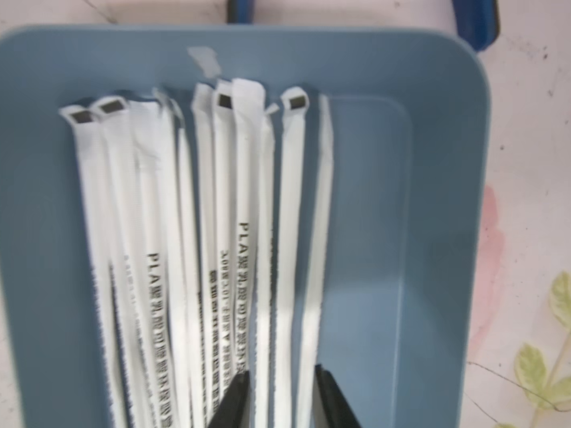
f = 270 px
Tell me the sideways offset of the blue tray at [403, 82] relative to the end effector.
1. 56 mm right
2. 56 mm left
1
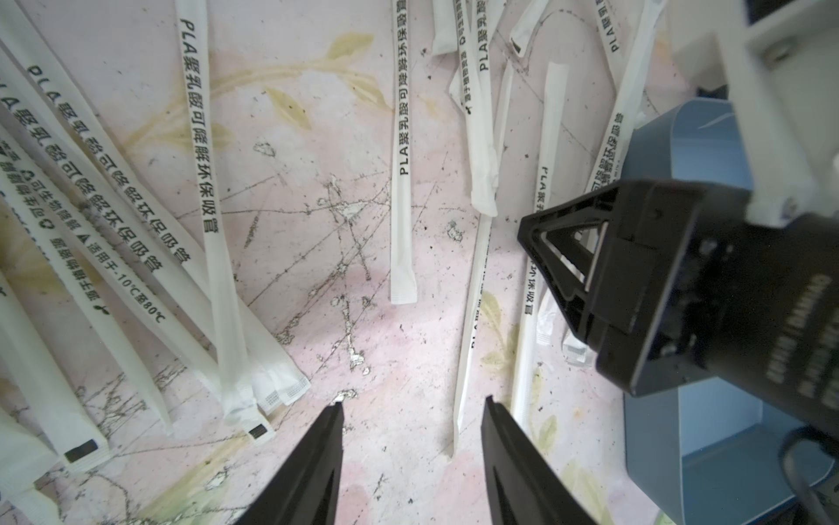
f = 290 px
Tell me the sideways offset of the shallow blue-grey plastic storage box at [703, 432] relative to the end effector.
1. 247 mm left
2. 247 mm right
2
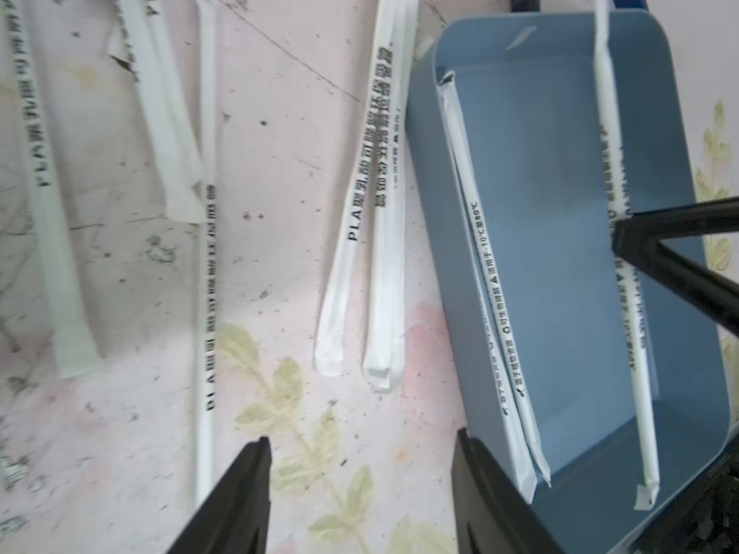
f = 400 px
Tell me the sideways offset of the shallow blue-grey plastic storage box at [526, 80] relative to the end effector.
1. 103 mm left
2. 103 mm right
2
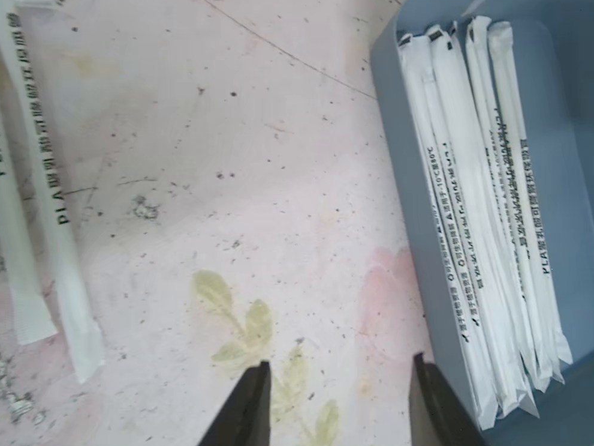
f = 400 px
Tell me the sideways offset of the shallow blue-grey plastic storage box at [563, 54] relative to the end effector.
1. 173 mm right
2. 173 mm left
1
